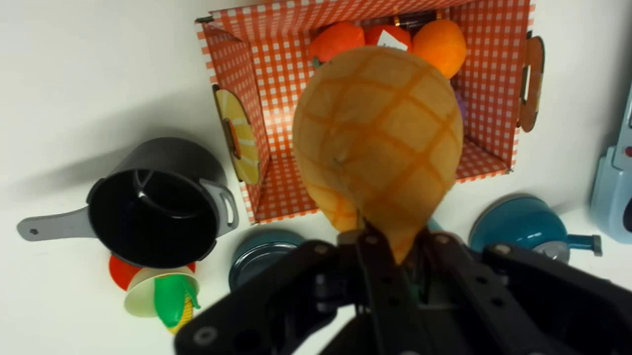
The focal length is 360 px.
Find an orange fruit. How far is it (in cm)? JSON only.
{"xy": [440, 48], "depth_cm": 34.1}
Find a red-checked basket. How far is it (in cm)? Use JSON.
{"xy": [287, 63], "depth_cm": 36.8}
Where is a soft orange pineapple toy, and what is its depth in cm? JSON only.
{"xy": [378, 128], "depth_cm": 13.4}
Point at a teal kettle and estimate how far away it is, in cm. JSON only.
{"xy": [519, 224], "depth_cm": 46.6}
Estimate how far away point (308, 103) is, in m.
0.15
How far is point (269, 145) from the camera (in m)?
0.40
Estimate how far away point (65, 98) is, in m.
0.35
